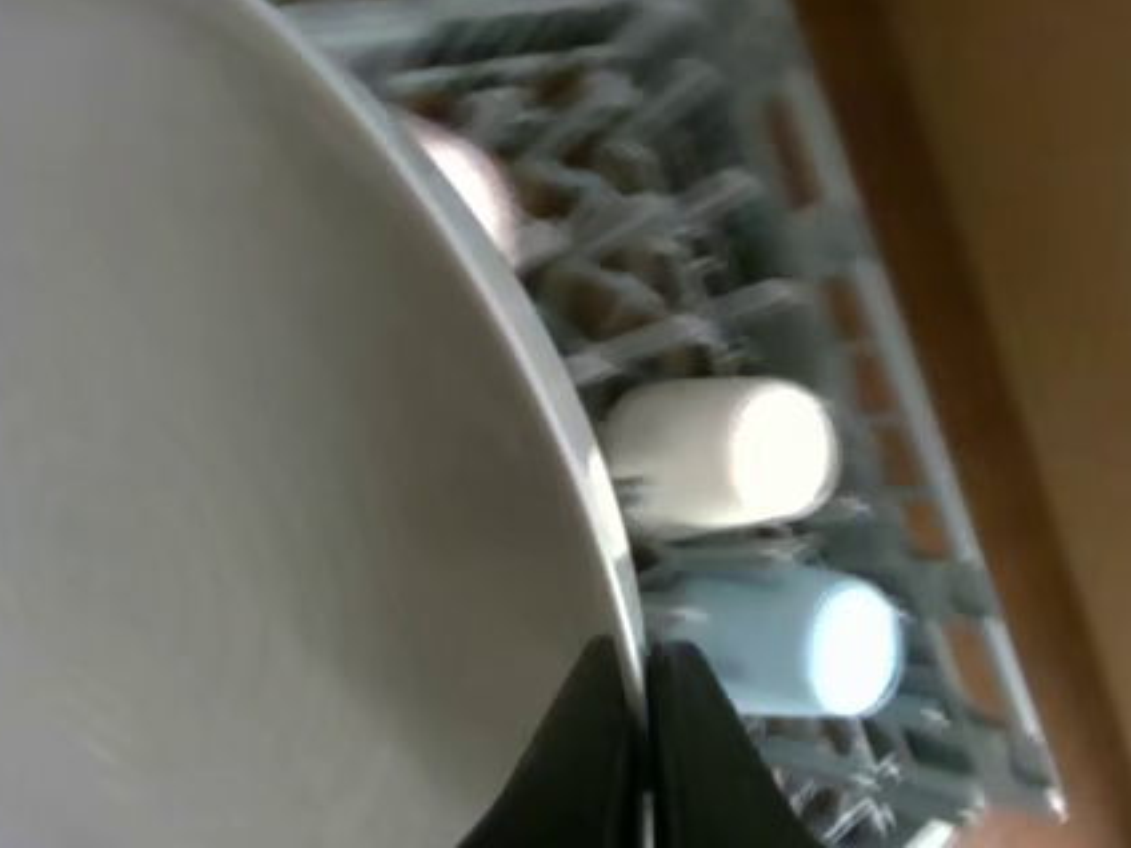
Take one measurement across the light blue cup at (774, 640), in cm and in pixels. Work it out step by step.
True size: about 6.6 cm
Edge pixels: (774, 569), (774, 716)
Apparent size = 716 - 569 = 147 px
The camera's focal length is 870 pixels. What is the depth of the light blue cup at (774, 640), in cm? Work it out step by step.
Distance = focal length * true size / apparent size = 870 * 6.6 / 147 = 39.1 cm
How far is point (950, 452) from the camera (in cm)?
56.5
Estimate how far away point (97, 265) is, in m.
0.11
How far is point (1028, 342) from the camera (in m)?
0.62
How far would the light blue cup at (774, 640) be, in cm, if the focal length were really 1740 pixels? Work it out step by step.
Distance = focal length * true size / apparent size = 1740 * 6.6 / 147 = 78.1 cm
